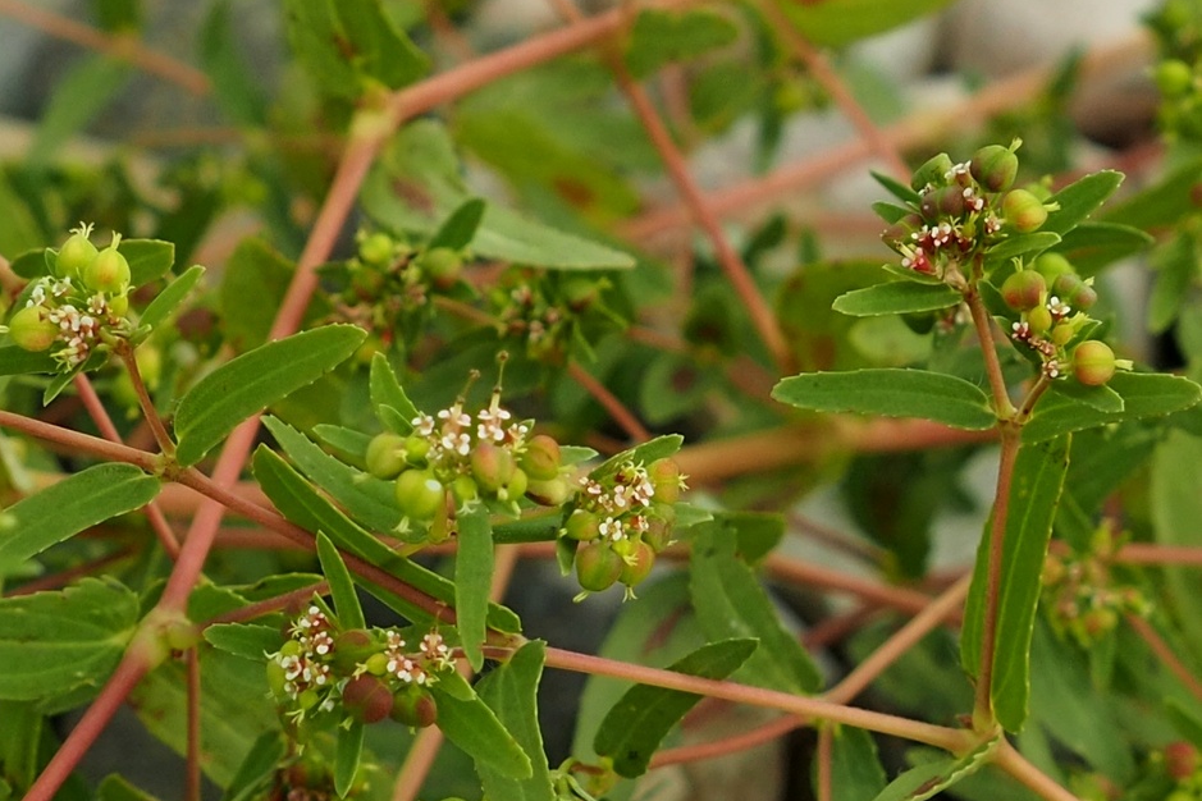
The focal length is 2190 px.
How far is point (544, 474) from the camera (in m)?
0.105
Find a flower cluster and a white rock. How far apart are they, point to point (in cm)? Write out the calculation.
Flower cluster: at (467, 463), depth ≈ 10.4 cm
White rock: at (1061, 23), depth ≈ 24.1 cm
Difference in the image plane ≈ 8.3 cm
Depth difference = 24.1 - 10.4 = 13.7 cm
Total distance = √(difference in the image plane² + depth difference²) = √(8.3² + 13.7²) = 16.0 cm
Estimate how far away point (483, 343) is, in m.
0.145
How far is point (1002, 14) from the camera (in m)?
0.245
